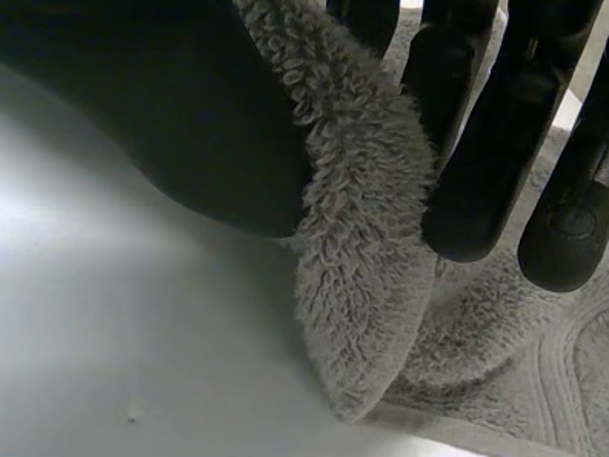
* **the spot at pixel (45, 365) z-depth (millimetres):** 149
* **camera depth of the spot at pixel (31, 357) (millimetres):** 149
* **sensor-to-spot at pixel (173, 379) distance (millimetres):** 160
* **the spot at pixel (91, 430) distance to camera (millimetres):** 144
